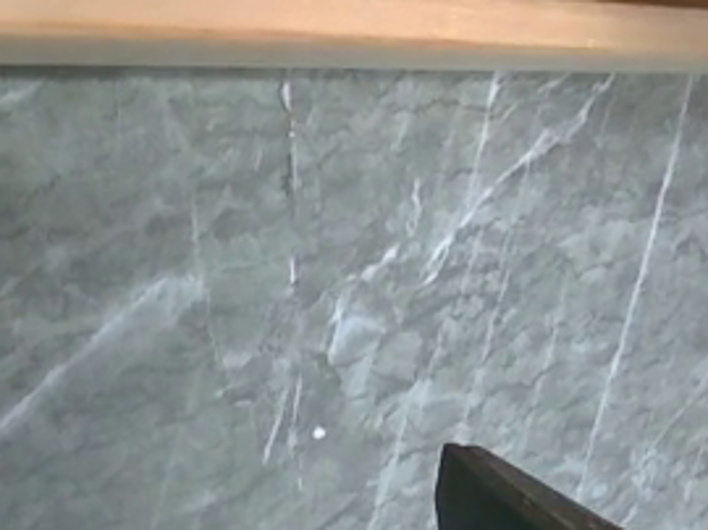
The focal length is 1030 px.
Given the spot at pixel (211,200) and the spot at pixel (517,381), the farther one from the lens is the spot at pixel (517,381).
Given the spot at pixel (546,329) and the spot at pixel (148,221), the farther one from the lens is the spot at pixel (546,329).
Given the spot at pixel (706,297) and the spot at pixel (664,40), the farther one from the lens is the spot at pixel (706,297).
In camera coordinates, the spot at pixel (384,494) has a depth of 0.365 metres.
